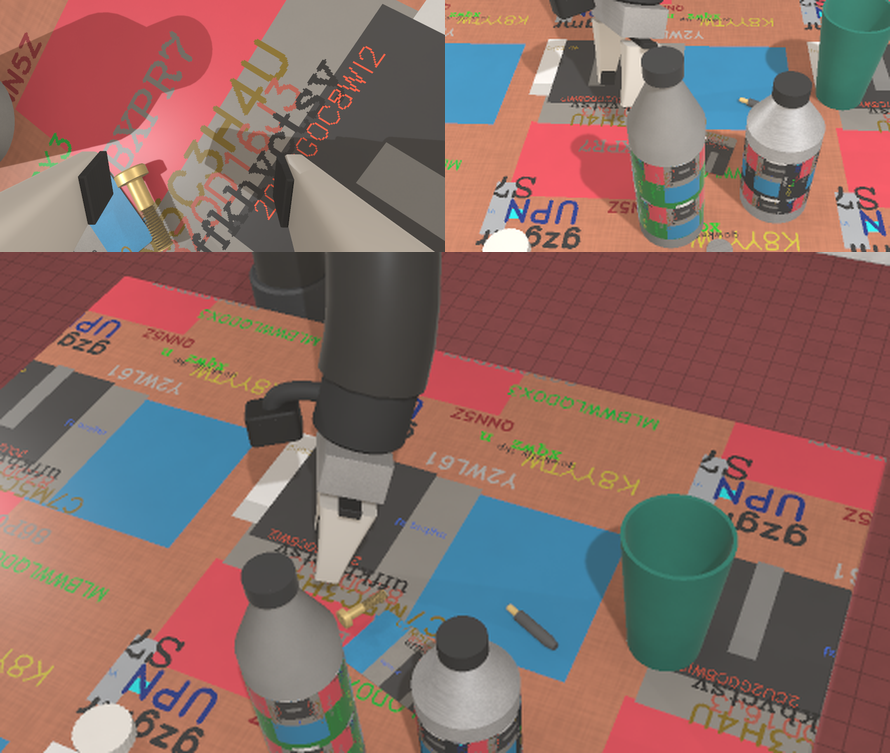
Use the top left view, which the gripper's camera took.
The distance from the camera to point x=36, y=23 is 0.157 m.
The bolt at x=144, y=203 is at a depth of 0.130 m.
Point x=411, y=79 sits 0.111 m from the camera.
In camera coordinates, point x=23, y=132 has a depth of 0.161 m.
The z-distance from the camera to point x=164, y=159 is 0.139 m.
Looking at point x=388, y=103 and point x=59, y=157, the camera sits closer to point x=388, y=103.
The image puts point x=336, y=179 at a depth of 0.118 m.
